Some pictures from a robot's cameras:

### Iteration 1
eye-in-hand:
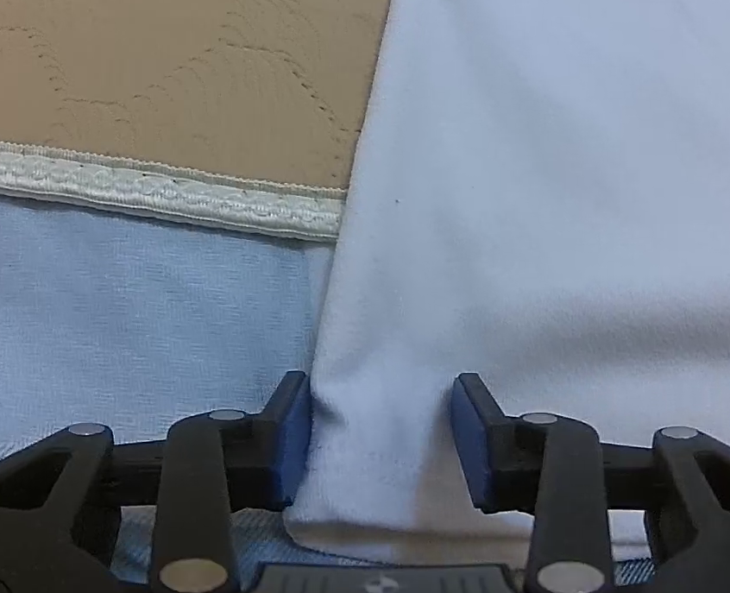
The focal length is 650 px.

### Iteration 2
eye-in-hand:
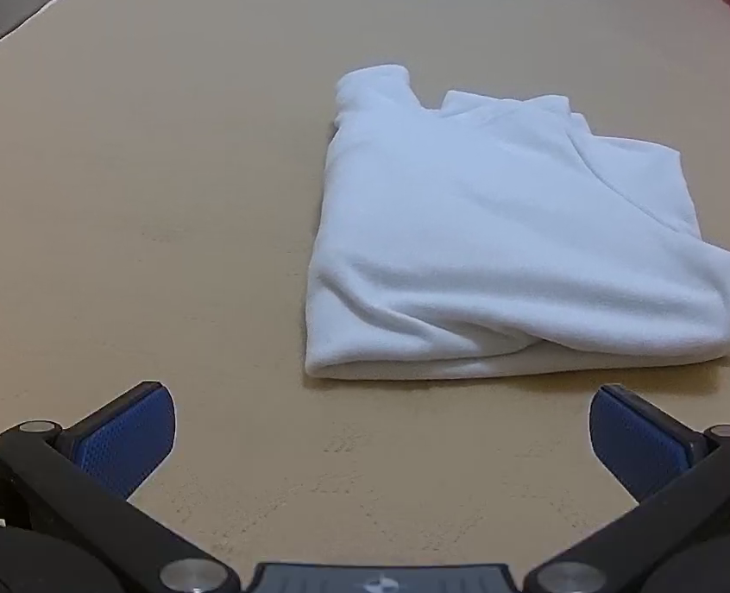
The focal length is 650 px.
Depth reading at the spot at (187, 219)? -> Around 0.397m.
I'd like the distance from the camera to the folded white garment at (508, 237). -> 0.330m, roughly.
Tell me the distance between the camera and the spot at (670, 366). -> About 0.323m.
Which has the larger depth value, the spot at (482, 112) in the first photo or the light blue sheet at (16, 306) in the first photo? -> the spot at (482, 112) in the first photo
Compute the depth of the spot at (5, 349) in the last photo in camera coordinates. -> 0.303m or so.
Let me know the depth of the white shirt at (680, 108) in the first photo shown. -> It's 0.202m away.
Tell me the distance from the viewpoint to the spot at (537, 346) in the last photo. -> Around 0.314m.
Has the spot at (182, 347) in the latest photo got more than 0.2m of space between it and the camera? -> yes
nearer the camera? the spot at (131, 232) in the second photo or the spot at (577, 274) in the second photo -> The spot at (577, 274) in the second photo, I think.
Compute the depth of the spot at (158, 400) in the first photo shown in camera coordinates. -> 0.156m.
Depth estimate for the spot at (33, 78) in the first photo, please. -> Close to 0.176m.
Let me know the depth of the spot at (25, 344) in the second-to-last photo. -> Depth: 0.154m.
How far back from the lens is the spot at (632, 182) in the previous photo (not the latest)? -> Its depth is about 0.190m.
